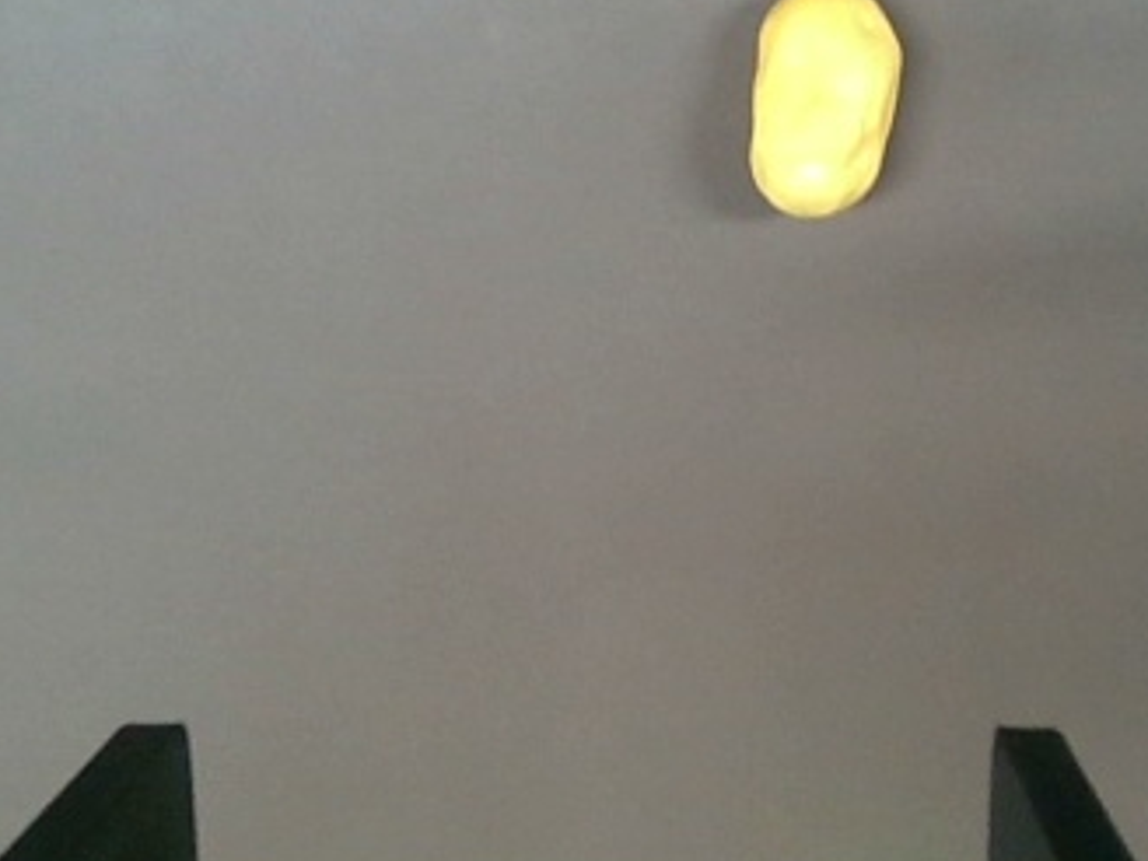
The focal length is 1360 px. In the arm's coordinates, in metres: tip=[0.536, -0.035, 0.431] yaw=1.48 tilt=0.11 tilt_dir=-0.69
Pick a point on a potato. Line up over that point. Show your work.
Potato: pixel (824, 96)
Going straight down, the gripper lands at: (717, 269)
Gap right in the picture ≈ 0.044 m
Gap up in the picture ≈ 0.075 m
Picture right, in the arm's axes = (cos(yaw), sin(yaw)) = (cos(1.48), sin(1.48)) = (0.091, 0.996)
Picture up, in the arm's axes = (-sin(yaw), cos(yaw)) = (-0.996, 0.091)
Move = gap right × picture right + gap up × picture up = 0.044 × (0.091, 0.996) + 0.075 × (-0.996, 0.091) = (-0.071, 0.051) m
New position = tip + move = (0.536, -0.035) + (-0.071, 0.051) = (0.465, 0.016) m
Length of the move = √((-0.071)² + 0.051²) = 0.087 m
Already lined up (within 0.02 m)? 0.087 ≥ 0.02, so no
